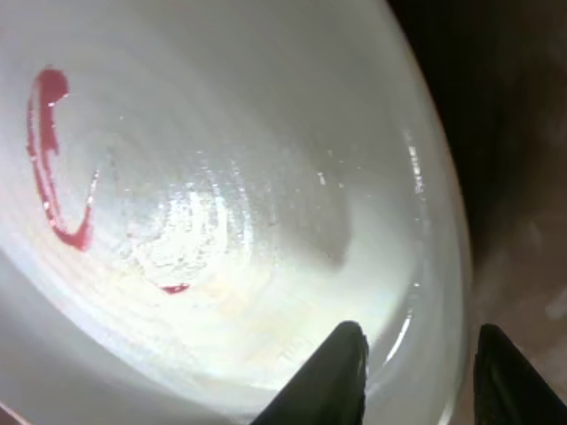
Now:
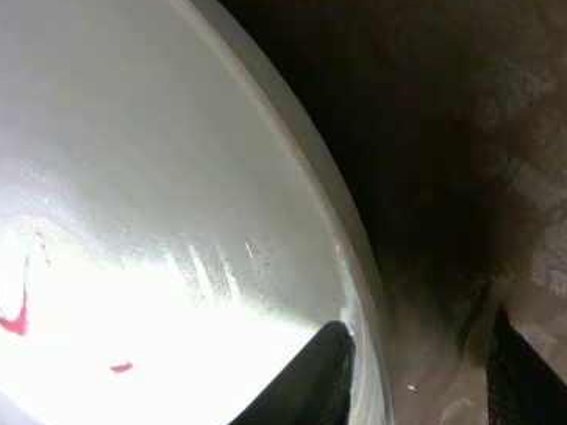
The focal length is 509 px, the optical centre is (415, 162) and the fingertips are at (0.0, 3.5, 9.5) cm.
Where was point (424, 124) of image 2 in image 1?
[519, 68]
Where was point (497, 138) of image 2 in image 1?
out of view
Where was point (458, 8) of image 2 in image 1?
out of view
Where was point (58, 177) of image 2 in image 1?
[135, 95]
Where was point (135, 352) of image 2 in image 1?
[190, 276]
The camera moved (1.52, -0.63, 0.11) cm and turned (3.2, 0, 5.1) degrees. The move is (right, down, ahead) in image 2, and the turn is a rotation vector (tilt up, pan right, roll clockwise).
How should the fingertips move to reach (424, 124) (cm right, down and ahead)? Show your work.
Same point in image 1: (519, 68)
Lens distortion: small
Corrected for the turn = (519, 68) rotated by (-3.2, 0, -5.1) degrees = (511, 88)
Shift in x = 511 - 424 = 87 px
Pixels from centre = 511 - 415 = 96 px
Depth = (focal length * move right - pixels from centre * move ahead) / shift = (509 * 1.52 - 96 * 0.11) / 87 = (773.68 - 10.56) / 87 = 763.12 / 87 = 8.8 cm
Right of the camera = (x - centre x) * depth / focal length = (424 - 415) * 8.8 / 509 = 0.2 cm
Down from the camera = (y - centre y) * depth / focal length = (124 - 162) * 8.8 / 509 = -0.7 cm
Offset = (right, down, depth) - fingertips = (0.2, -0.7, 8.8) - (0.0, 3.5, 9.5) = (0.2, -4.2, -0.7) cm
If I closed now, would that point be between the fingertips? no
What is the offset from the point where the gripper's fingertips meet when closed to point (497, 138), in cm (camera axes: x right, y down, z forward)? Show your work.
Same point in image 1: out of view, so can't triangulate
Depth: about 8.3 cm
Right of the camera = (x - centre x) * depth / focal length = (497 - 415) * 8.3 / 509 = 1.3 cm
Down from the camera = (y - centre y) * depth / focal length = (138 - 162) * 8.3 / 509 = -0.4 cm
Offset = (right, down, depth) - fingertips = (1.3, -0.4, 8.3) - (0.0, 3.5, 9.5) = (1.3, -3.9, -1.2) cm
If I closed now, would that point be between the fingertips? no
